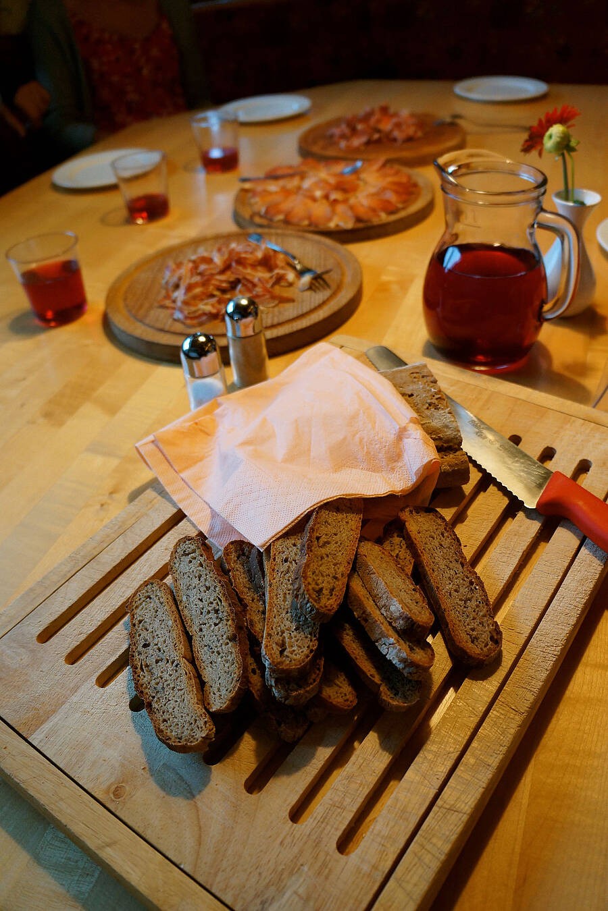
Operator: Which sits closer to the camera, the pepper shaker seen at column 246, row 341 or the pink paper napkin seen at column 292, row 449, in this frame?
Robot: pink paper napkin
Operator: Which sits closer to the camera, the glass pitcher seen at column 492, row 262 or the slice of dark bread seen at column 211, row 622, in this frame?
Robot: slice of dark bread
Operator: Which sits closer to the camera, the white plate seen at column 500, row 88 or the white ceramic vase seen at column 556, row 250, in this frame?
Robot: white ceramic vase
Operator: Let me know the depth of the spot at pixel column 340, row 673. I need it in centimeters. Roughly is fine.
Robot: 58
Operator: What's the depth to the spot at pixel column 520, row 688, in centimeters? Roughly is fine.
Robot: 58
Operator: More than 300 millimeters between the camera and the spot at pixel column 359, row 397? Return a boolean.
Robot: True
